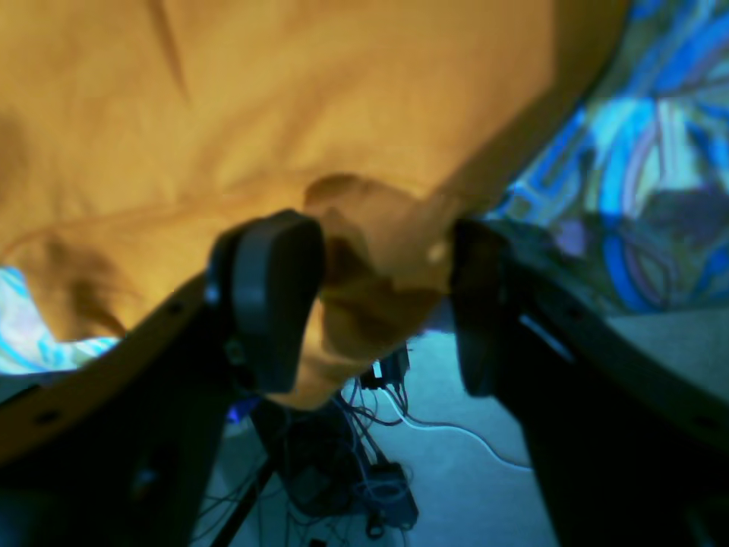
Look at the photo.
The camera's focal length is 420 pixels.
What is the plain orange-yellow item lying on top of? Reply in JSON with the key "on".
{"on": "a patterned fabric with blue swirls"}

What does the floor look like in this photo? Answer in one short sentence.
The floor is a plain, pale greyish surface.

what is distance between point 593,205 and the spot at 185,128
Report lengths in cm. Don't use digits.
twelve centimetres

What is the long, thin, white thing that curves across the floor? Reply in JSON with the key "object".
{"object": "cable"}

